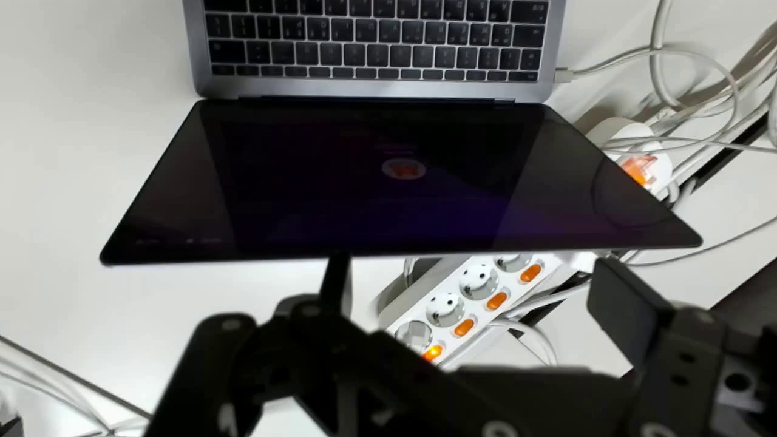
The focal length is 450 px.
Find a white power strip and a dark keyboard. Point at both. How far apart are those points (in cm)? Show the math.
White power strip: pixel (470, 287), depth ~ 44.0 cm
Dark keyboard: pixel (397, 40), depth ~ 36.2 cm
Difference in the image plane ~ 22.5 cm
Depth difference = 44.0 - 36.2 = 7.8 cm
Total distance = sqrt(difference in the image plane**2 + depth difference**2) = sqrt(22.5**2 + 7.8**2) = 23.8 cm
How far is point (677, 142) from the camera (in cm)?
39.0
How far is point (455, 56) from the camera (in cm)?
37.4
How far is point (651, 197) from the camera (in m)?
0.271
